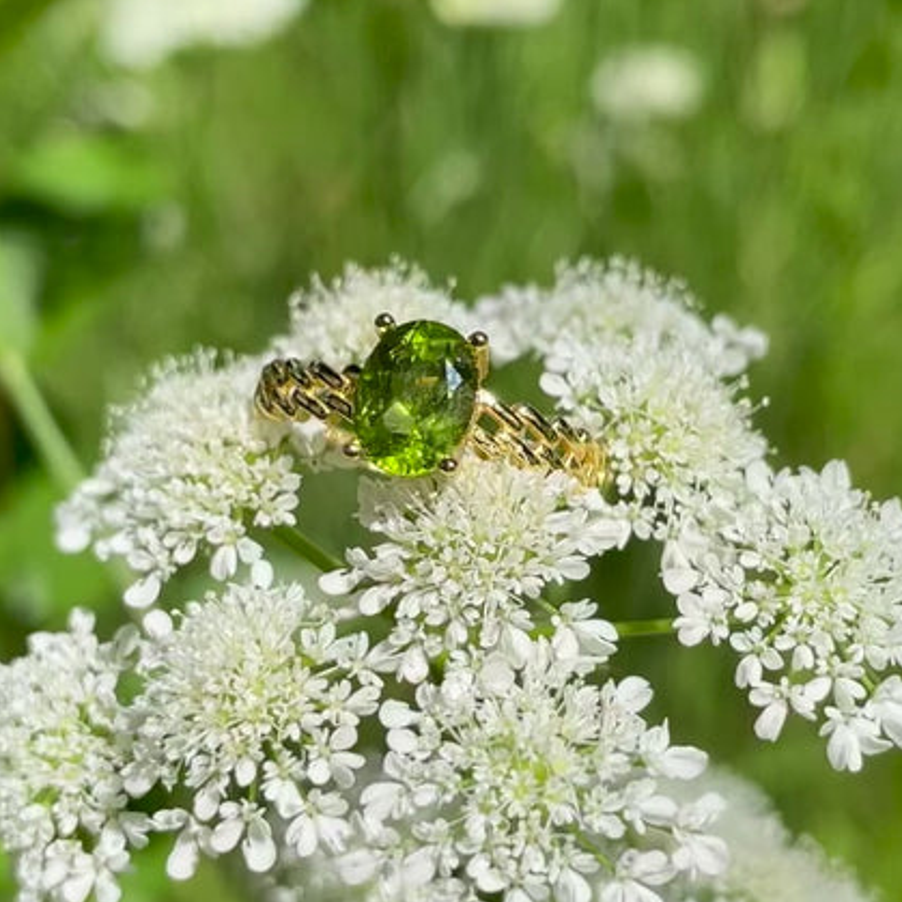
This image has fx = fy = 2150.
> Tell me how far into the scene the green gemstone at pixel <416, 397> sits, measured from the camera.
12 cm
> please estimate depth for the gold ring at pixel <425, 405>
12 cm
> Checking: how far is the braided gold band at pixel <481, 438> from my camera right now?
12 cm
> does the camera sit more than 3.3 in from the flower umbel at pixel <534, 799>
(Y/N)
Y
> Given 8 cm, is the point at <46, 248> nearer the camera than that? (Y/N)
N
